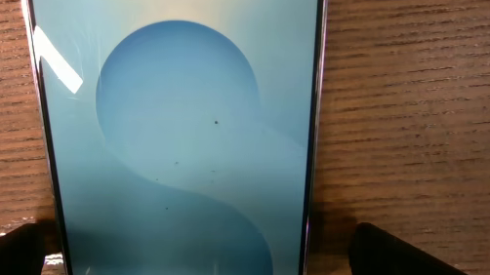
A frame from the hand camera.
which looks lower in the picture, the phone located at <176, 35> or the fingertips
the fingertips
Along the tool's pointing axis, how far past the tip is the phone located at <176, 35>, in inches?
0.4in
